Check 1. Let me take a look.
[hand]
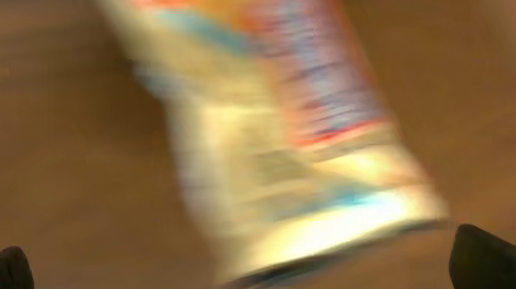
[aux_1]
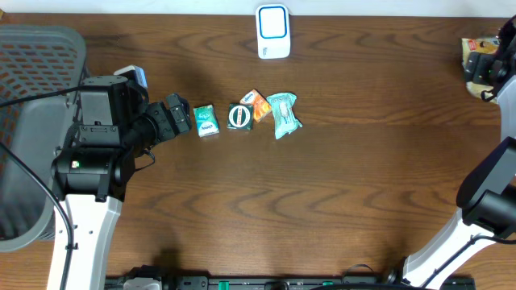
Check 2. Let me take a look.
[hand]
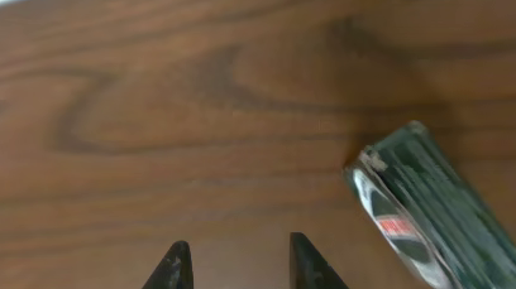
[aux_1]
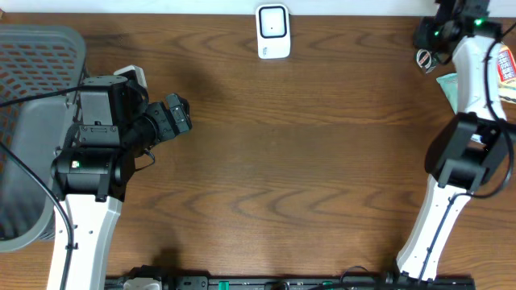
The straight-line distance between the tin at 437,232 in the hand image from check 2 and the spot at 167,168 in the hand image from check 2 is 134 mm.
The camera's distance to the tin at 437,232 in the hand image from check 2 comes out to 146 mm.
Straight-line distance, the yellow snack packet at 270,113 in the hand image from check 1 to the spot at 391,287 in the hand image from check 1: 136 mm.
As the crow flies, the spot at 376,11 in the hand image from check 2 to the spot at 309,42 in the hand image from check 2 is 38 mm.
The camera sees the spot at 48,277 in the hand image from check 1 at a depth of 207 mm.
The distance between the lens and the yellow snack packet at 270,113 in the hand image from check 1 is 203 mm.
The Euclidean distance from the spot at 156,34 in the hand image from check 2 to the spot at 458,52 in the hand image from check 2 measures 161 mm.
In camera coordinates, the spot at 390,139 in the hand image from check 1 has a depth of 278 mm.
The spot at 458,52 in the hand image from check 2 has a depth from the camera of 209 mm.
